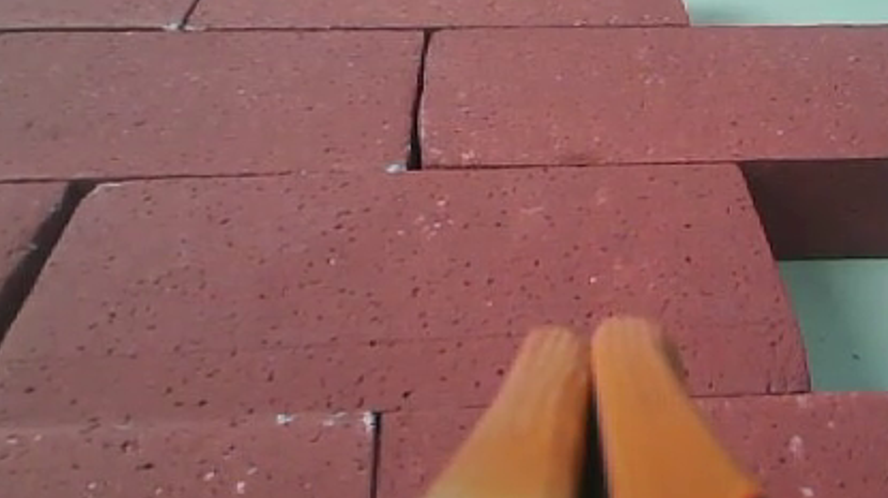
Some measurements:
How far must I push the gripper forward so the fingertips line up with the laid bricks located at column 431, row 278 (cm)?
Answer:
19.9 cm
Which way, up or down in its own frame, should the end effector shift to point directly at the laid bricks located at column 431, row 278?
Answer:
down
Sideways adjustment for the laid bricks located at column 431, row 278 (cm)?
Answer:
5.1 cm left
